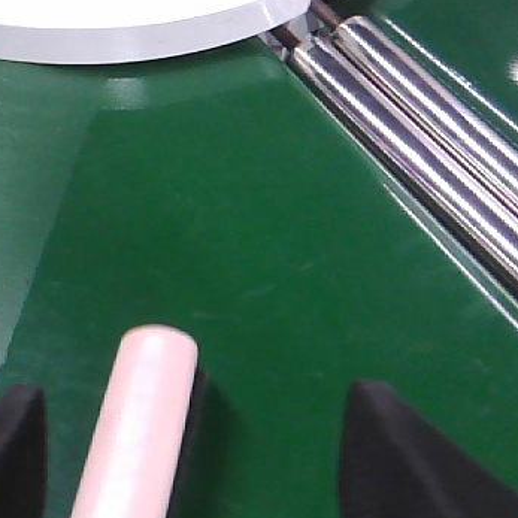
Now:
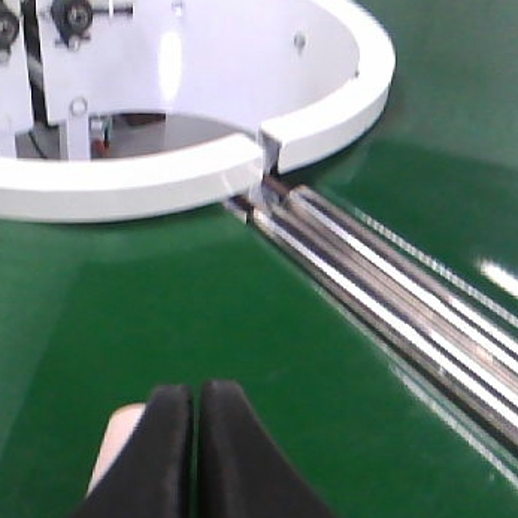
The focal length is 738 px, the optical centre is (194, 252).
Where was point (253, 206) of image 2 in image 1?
[295, 41]
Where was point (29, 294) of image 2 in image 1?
[30, 159]
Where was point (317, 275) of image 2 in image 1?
[365, 133]
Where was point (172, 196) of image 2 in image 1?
[196, 32]
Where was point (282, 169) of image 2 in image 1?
out of view
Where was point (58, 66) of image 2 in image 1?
out of view
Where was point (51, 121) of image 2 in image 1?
out of view
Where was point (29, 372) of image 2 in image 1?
[32, 256]
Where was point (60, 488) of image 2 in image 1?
[70, 397]
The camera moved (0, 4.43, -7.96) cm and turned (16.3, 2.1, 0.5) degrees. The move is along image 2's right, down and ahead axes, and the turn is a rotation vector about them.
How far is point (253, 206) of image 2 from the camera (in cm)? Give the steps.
Same point in image 1: (295, 41)
Lens distortion: small
Corrected for the turn = (295, 41) rotated by (-16.3, -2.1, -0.5) degrees = (263, 256)
Shift in y = 256 - 206 = 50 px
Pixels from centre = 256 - 252 = 4 px
Depth = (focal length * move down - pixels from centre * move ahead) / shift = (738 * 4.43 - 4 * (-7.96)) / 50 = (3269.34 - (-31.84)) / 50 = 3301.18 / 50 = 66.0 cm
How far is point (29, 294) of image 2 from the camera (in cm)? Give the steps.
Same point in image 1: (30, 159)
Lens distortion: small
Corrected for the turn = (30, 159) rotated by (-16.3, -2.1, -0.5) degrees = (0, 372)
Shift in y = 372 - 294 = 78 px
Pixels from centre = 372 - 252 = 120 px
Depth = (focal length * move down - pixels from centre * move ahead) / shift = (738 * 4.43 - 120 * (-7.96)) / 78 = (3269.34 - (-955.2)) / 78 = 4224.54 / 78 = 54.2 cm
